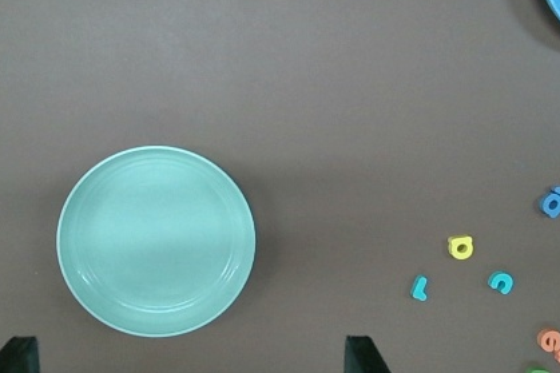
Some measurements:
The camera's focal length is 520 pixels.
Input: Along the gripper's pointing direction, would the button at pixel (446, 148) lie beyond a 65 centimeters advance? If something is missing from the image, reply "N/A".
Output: N/A
Input: Can you see the green plate?
Output: Yes.
